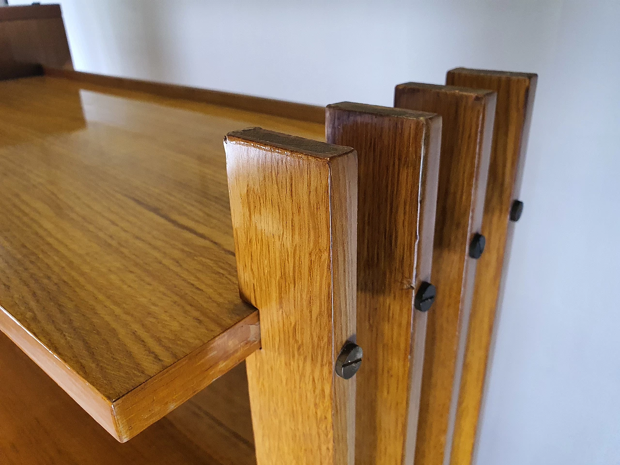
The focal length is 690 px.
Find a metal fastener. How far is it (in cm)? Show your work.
Pixel: (349, 360)
Edge pixels: (343, 378), (354, 343)
Apparent size = sqrt((354 - 343)^2 + (378 - 343)^2) = 37 px
Physical size ≈ 1.4 cm
Distance from the camera = focal length * physical size / apparent size = 690 * 1.4 / 37 = 26.1 cm
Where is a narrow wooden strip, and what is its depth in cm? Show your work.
Pixel: (198, 94)
Edge pixels: (44, 69), (322, 114)
Apparent size = sqrt((322 - 44)^2 + (114 - 69)^2) = 282 px
Physical size ≈ 23.4 cm
Distance from the camera = focal length * physical size / apparent size = 690 * 23.4 / 282 = 57.3 cm
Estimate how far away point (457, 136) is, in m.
0.312
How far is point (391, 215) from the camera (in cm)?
28.8
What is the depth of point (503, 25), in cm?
46.2
